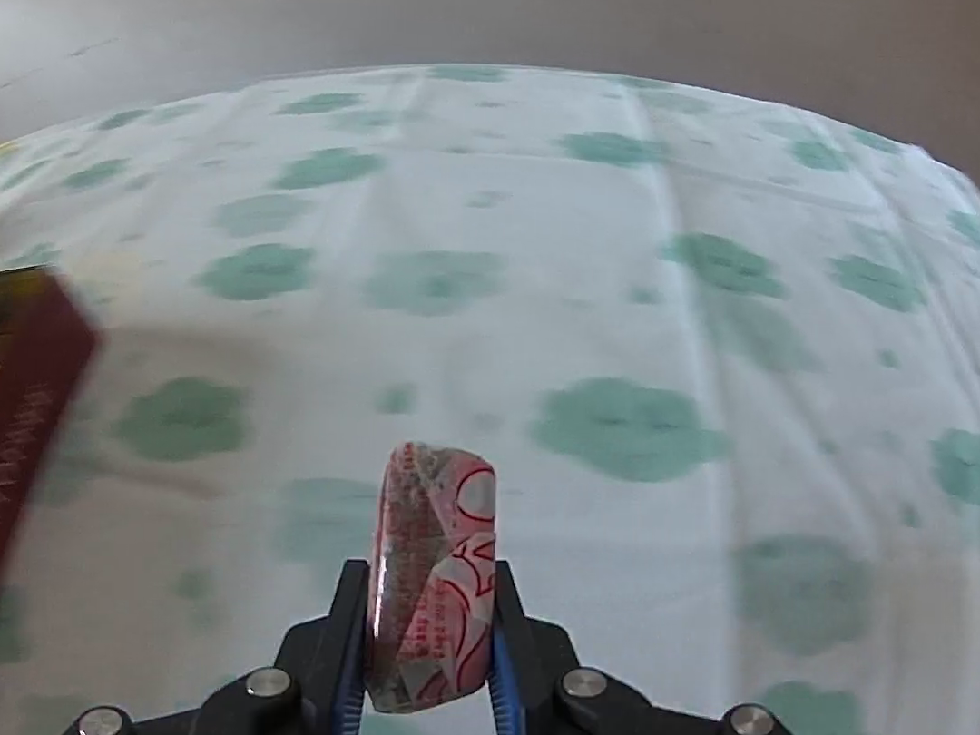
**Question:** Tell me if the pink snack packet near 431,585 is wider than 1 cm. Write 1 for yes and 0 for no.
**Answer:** 1

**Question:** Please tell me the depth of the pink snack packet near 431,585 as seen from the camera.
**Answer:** Depth: 95 mm.

